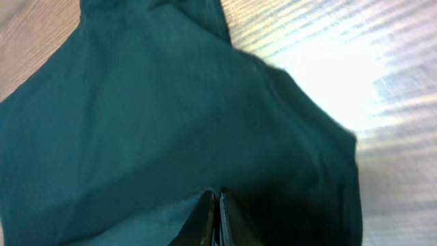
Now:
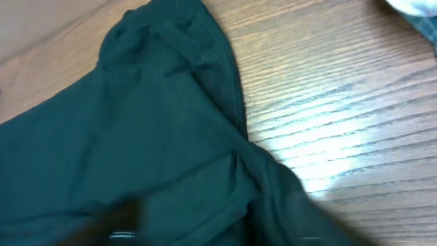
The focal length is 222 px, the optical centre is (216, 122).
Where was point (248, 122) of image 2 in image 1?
[232, 40]
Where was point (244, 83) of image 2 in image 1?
[225, 5]
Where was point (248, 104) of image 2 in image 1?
[230, 24]
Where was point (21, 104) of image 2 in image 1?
[17, 76]
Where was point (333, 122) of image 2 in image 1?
[309, 23]
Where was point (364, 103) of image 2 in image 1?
out of view
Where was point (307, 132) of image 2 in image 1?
[286, 37]
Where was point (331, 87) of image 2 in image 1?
out of view
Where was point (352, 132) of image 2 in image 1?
[326, 28]
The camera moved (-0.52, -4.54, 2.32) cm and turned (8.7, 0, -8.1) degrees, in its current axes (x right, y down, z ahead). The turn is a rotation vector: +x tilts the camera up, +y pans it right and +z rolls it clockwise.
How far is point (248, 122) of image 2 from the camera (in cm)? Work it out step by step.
In image 1: (232, 40)
Lens distortion: small
Corrected for the turn = (232, 40) rotated by (-8.7, 0, 8.1) degrees = (240, 79)
Disparity in y = 79 - 122 = -43 px
Pixels from centre = 79 - 122 = -43 px
Depth = (focal length * move down - pixels from centre * move ahead) / disparity = (222 * (-4.54) - (-43) * 2.32) / (-43) = (-1007.88 - (-99.76)) / (-43) = -908.12 / (-43) = 21.1 cm
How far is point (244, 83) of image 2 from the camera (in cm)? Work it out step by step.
In image 1: (225, 5)
Lens distortion: small
Corrected for the turn = (225, 5) rotated by (-8.7, 0, 8.1) degrees = (238, 47)
Disparity in y = 47 - 83 = -36 px
Pixels from centre = 47 - 122 = -75 px
Depth = (focal length * move down - pixels from centre * move ahead) / disparity = (222 * (-4.54) - (-75) * 2.32) / (-36) = (-1007.88 - (-174)) / (-36) = -833.88 / (-36) = 23.2 cm
